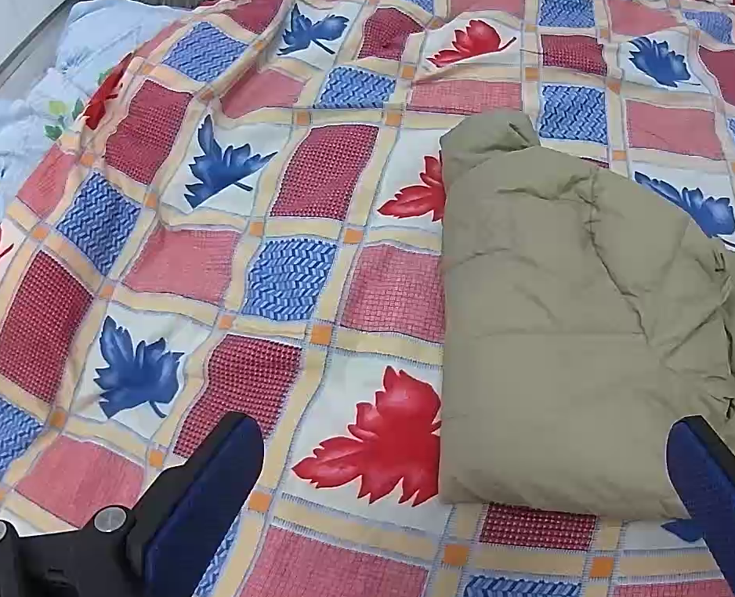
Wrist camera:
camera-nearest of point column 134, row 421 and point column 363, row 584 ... point column 363, row 584
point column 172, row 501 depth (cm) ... 8.4
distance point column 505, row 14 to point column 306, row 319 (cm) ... 56.9
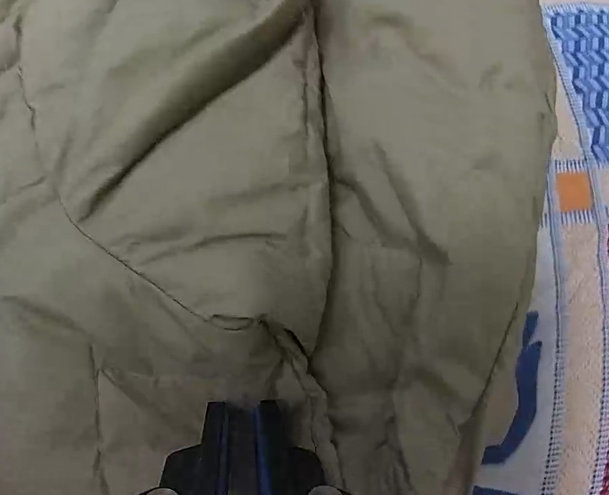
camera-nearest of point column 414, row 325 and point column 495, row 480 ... point column 414, row 325
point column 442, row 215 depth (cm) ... 10.2
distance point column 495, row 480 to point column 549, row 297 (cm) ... 7.8
